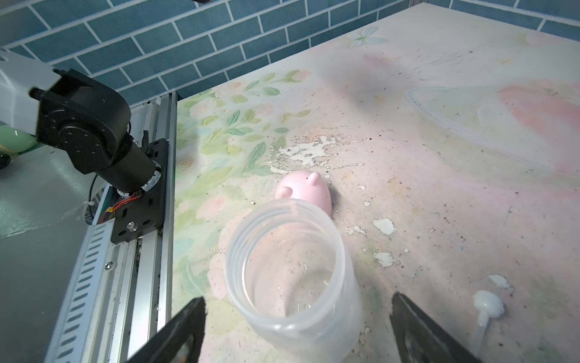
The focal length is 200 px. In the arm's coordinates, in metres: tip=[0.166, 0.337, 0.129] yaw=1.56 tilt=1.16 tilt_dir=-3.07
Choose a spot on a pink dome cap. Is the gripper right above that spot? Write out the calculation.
Pink dome cap: pixel (302, 188)
Where the gripper would land: (317, 336)
Gap right in the picture ~ -0.002 m
Gap up in the picture ~ 0.114 m
Picture right, in the arm's axes = (cos(yaw), sin(yaw)) = (cos(1.56), sin(1.56)) = (0.011, 1.000)
Picture up, in the arm's axes = (-sin(yaw), cos(yaw)) = (-1.000, 0.011)
Move = gap right * picture right + gap up * picture up = -0.002 * (0.011, 1.000) + 0.114 * (-1.000, 0.011) = (-0.114, -0.001) m
Target = tip + move = (0.166, 0.337) + (-0.114, -0.001) = (0.052, 0.336) m
Distance to move = sqrt((-0.114)**2 + (-0.001)**2) = 0.114 m
Lined up (within 0.02 m)? 0.114 >= 0.02, so no
